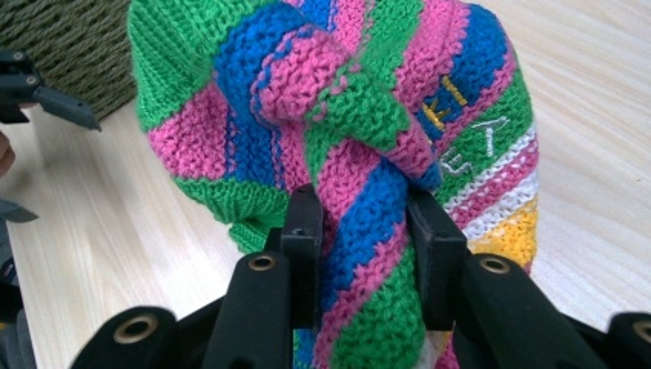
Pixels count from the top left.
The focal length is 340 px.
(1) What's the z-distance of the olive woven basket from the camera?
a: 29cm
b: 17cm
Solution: a
